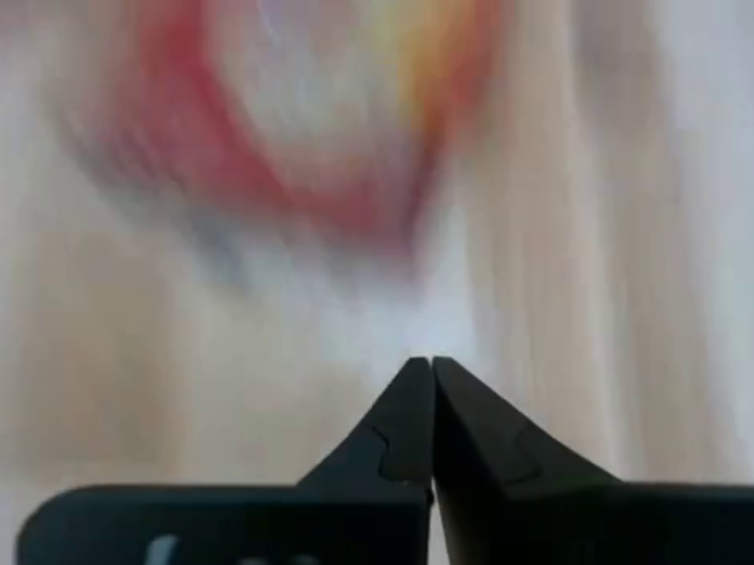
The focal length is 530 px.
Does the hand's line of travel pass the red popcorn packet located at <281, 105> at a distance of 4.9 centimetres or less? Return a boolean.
false

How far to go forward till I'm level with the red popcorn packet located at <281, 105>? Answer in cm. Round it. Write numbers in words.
seven centimetres

